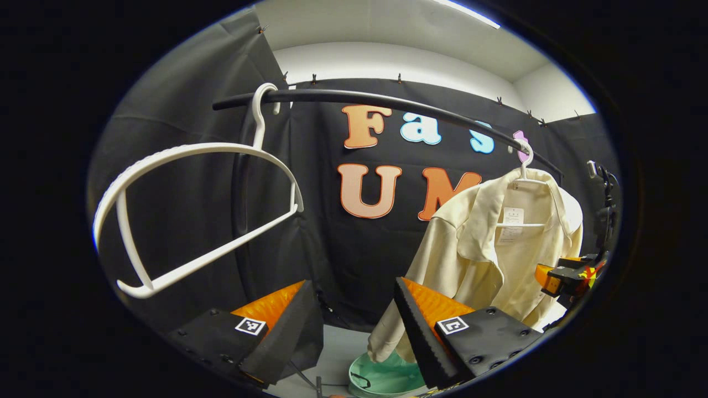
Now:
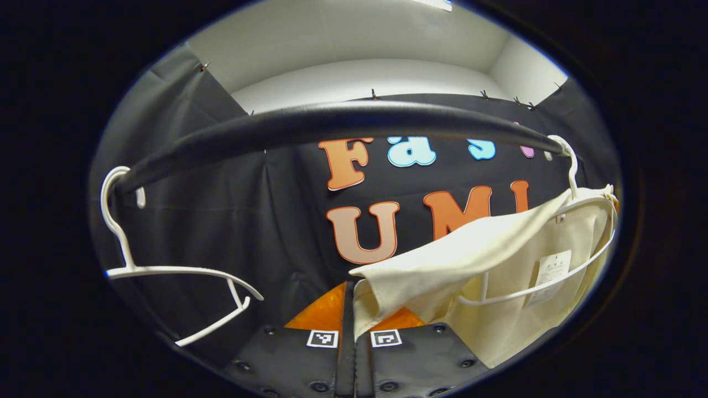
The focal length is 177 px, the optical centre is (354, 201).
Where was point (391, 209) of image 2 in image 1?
[394, 172]
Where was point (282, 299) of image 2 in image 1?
[281, 242]
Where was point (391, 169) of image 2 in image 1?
[401, 141]
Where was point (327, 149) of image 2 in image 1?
[349, 114]
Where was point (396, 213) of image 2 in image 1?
[398, 177]
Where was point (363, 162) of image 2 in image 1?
[378, 131]
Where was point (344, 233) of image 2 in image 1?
[349, 186]
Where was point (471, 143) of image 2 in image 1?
[474, 137]
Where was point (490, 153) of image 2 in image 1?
[488, 149]
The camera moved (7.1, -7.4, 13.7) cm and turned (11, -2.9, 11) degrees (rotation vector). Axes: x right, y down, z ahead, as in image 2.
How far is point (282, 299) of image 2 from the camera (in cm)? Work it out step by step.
Same point in image 1: (281, 242)
Lens distortion: too large to triangulate
Estimated depth ≈ 67.7 cm
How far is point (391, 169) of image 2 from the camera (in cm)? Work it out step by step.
Same point in image 1: (401, 141)
Lens distortion: too large to triangulate
Estimated depth ≈ 82.1 cm
